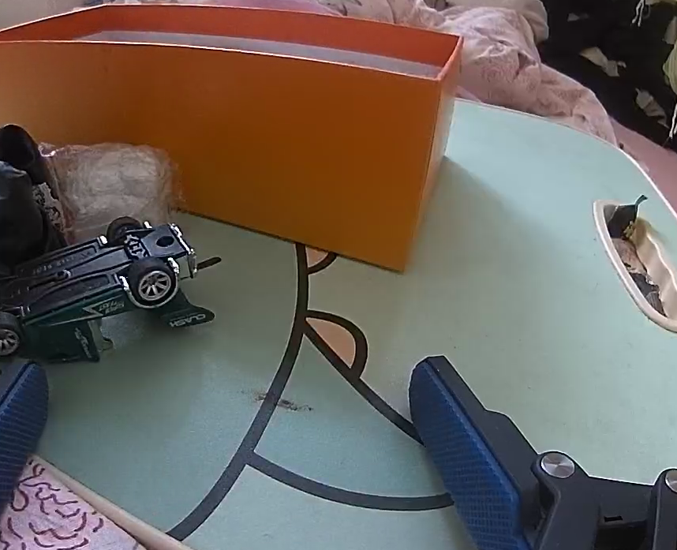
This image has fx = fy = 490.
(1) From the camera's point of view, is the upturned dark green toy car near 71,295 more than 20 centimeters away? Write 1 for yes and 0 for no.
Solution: 0
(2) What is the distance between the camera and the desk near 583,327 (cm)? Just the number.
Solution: 17.0
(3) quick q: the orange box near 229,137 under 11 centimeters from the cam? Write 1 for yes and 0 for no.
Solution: 0
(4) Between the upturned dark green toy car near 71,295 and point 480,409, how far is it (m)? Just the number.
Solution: 0.104
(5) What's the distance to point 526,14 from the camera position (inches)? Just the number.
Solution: 38.3
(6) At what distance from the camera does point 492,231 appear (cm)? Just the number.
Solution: 21.7
